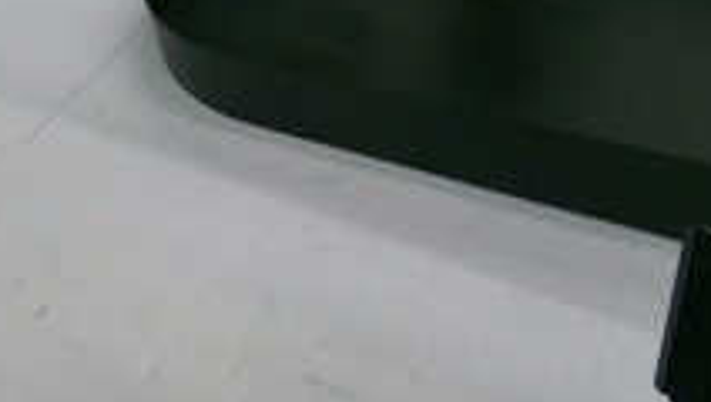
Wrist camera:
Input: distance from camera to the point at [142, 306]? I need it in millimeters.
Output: 206 millimeters
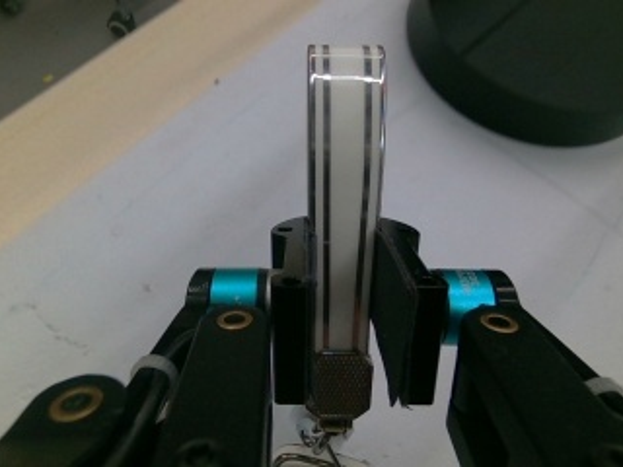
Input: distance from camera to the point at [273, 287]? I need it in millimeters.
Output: 81 millimeters
